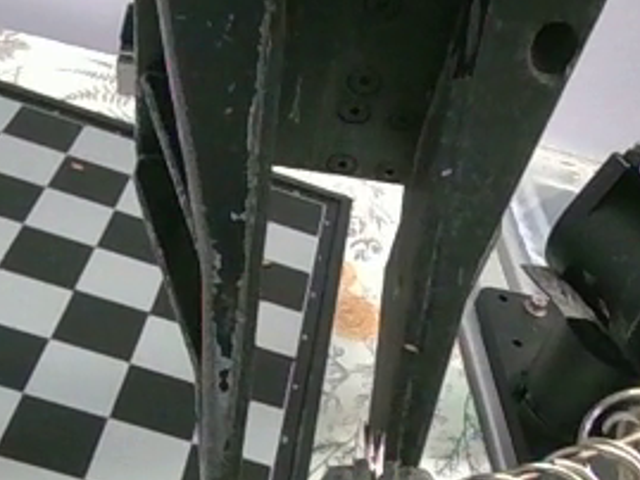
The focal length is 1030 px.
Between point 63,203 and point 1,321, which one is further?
point 63,203

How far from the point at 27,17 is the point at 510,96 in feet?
2.055

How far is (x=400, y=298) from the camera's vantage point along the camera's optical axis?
6.40 inches

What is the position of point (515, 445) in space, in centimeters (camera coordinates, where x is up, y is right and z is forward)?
(-10.3, 9.8, 50.2)

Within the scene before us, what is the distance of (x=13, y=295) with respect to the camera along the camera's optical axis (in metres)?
0.470

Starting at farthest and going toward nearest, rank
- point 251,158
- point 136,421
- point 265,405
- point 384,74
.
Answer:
point 265,405 > point 136,421 > point 384,74 > point 251,158

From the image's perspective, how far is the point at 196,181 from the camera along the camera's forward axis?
152 mm

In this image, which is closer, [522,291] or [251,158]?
[251,158]

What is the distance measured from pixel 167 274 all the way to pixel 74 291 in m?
0.304

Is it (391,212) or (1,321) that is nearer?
(1,321)

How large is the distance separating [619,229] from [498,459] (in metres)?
0.131

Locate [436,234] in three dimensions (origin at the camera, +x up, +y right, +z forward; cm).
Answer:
(0.1, 1.8, 15.5)

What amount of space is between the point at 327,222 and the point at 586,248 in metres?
0.179

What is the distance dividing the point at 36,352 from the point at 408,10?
314mm

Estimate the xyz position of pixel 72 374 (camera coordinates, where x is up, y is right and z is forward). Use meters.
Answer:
(-0.058, -0.105, 0.442)

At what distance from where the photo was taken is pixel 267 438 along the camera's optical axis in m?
0.446

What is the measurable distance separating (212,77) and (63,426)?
0.299m

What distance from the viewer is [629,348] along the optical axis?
458 millimetres

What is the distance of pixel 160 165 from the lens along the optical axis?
19.8 centimetres

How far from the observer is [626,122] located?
0.814 meters

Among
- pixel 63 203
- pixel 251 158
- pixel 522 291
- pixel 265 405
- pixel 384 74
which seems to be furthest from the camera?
pixel 522 291

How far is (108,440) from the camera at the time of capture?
1.372 feet

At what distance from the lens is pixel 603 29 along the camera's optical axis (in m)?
0.765
